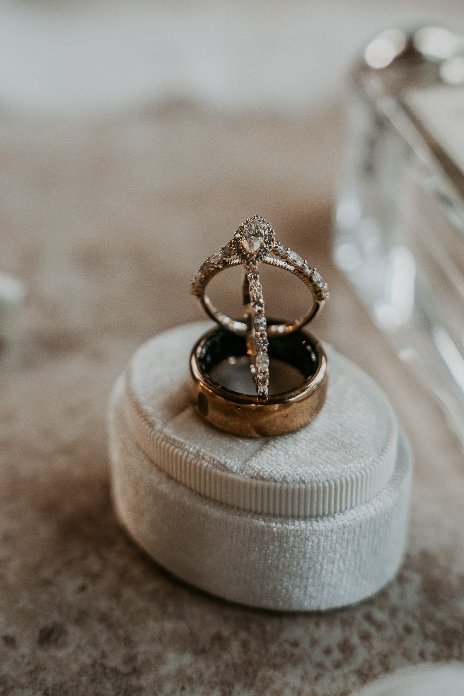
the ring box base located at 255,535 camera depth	167 millimetres.
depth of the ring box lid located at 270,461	168 millimetres.
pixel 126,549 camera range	193 millimetres.
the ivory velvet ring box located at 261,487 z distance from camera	165 millimetres.
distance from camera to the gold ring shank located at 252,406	168 millimetres.
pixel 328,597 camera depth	177 millimetres.
